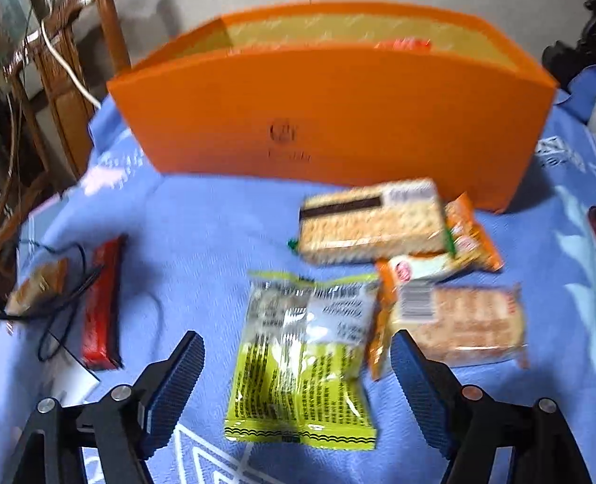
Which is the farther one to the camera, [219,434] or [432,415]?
[219,434]

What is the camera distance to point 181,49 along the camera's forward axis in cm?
25.7

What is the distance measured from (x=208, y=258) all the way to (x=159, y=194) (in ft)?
0.357

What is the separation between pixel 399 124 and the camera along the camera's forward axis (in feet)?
0.524

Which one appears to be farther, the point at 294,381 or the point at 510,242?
the point at 510,242

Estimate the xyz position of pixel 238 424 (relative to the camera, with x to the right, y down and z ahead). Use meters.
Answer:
(-0.032, 0.099, 0.133)

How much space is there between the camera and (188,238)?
221 millimetres

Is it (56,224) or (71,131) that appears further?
(71,131)

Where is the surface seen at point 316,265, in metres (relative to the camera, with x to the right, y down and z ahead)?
(0.012, 0.015, 0.186)

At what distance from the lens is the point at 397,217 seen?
0.544 ft

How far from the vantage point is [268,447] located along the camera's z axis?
0.416 feet

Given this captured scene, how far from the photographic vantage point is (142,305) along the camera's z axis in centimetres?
19.1

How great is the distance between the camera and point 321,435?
0.401 feet

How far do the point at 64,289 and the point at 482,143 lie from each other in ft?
1.184

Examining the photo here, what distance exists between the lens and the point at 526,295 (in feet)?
0.476

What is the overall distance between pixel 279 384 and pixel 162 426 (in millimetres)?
74

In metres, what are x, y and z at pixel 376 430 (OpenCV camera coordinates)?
(0.041, 0.097, 0.123)

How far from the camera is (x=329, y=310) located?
14.6cm

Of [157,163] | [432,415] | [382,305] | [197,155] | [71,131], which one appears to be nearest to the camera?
[432,415]

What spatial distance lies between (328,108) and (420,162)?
7.0 cm

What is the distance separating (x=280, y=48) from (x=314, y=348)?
0.164 m

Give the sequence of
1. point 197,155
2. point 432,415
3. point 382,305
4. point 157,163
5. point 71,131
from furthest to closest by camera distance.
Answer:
point 71,131
point 157,163
point 197,155
point 382,305
point 432,415

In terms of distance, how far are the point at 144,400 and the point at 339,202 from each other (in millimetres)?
159
